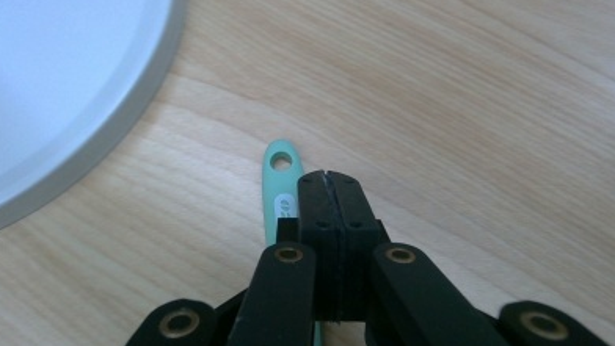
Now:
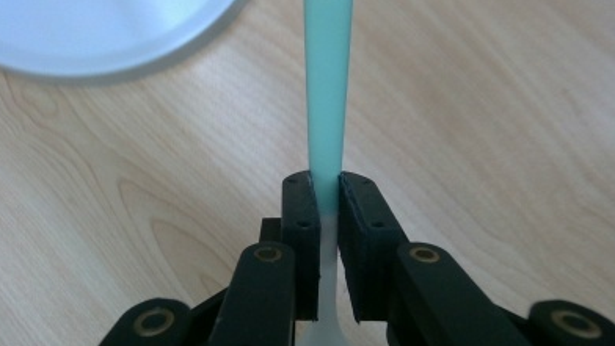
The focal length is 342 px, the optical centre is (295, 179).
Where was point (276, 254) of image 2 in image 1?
on the gripper
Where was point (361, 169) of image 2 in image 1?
hidden
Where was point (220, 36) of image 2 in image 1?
[136, 129]
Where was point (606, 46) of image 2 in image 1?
out of view
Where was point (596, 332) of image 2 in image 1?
on the gripper
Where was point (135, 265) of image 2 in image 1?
out of view
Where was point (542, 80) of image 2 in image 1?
out of view
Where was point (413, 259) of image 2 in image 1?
on the gripper
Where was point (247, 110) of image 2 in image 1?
[191, 231]
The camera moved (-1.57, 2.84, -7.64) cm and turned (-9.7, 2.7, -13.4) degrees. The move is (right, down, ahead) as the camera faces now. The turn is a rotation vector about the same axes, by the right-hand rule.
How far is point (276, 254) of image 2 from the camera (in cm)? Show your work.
In image 1: it moves with the camera, so can't triangulate
Estimated depth ≈ 7.2 cm
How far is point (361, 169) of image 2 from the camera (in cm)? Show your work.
In image 1: hidden, so can't triangulate
Estimated depth ≈ 19.4 cm
